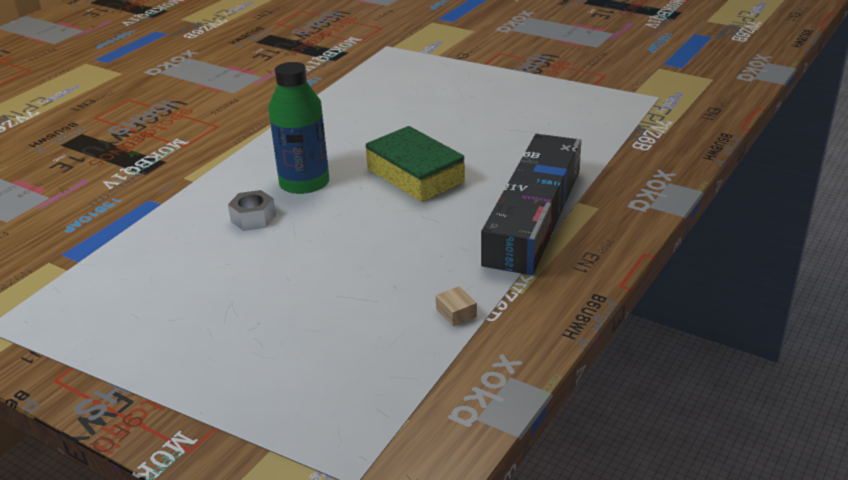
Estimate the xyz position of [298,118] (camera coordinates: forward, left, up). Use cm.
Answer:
(93.3, 12.2, 11.8)

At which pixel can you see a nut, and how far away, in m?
(252, 210), 0.918 m

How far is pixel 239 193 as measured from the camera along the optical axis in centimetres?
94.5

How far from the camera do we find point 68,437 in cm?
71.0

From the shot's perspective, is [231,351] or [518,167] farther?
[518,167]

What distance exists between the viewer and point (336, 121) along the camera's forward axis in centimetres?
111.1

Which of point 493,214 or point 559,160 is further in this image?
point 559,160

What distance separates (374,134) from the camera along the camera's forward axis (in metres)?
1.080

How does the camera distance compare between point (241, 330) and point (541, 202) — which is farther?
point (541, 202)

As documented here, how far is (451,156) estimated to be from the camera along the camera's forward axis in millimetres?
967

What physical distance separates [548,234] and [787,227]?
87.4 cm

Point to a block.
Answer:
(456, 306)

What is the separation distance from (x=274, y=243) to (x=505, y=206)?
0.220m

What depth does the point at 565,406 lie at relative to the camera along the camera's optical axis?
1.681 meters

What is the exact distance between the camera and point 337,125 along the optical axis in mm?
1102

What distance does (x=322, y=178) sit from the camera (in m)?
0.982

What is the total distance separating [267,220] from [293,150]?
3.00 inches

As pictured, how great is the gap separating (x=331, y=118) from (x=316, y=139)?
0.168 meters

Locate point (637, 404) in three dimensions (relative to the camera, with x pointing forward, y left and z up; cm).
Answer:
(167.8, -37.2, -28.7)
